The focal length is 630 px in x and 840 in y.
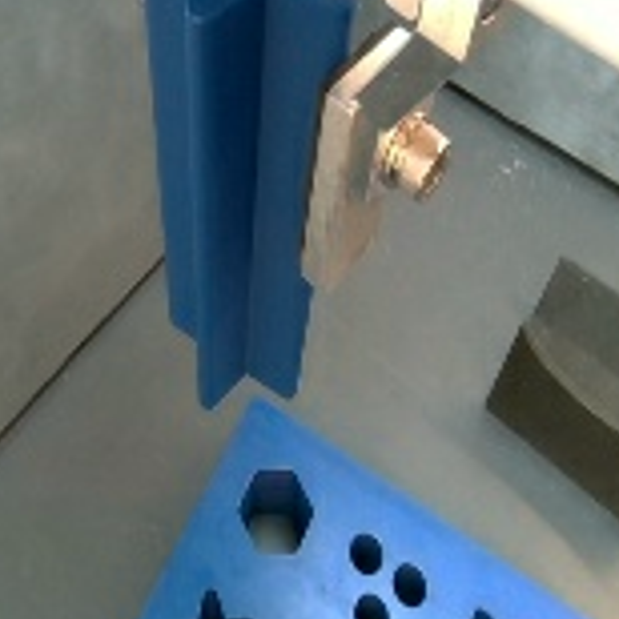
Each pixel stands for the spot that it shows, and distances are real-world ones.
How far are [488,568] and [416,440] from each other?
4.04 inches

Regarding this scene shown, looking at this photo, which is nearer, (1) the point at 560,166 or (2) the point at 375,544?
(2) the point at 375,544

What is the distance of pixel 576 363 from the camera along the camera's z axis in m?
0.501

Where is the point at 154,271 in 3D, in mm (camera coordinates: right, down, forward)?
(-128, -24, 510)

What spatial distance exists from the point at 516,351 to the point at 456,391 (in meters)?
0.062

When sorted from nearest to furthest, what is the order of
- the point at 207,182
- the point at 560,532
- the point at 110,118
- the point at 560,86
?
the point at 207,182, the point at 560,532, the point at 110,118, the point at 560,86

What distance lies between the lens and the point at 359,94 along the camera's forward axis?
11.1 centimetres

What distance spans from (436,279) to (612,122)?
0.662ft

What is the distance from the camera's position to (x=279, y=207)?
14.5cm

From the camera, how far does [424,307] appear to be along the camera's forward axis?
1.706 feet

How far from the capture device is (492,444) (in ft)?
1.541

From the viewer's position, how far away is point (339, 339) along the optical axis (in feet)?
1.634

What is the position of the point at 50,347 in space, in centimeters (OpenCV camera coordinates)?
(-19.2, 2.1, 44.6)

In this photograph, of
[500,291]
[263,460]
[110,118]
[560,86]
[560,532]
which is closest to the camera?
[263,460]

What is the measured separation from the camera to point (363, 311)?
513mm

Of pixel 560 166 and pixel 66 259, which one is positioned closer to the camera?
pixel 66 259

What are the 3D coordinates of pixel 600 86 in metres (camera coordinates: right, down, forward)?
(0.255, -0.148, 0.595)

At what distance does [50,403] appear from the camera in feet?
1.457

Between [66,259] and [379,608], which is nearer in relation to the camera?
[379,608]

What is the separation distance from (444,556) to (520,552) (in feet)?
0.284

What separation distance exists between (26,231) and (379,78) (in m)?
0.387

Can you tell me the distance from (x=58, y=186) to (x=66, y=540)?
0.631 feet

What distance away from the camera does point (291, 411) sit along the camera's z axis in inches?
18.25
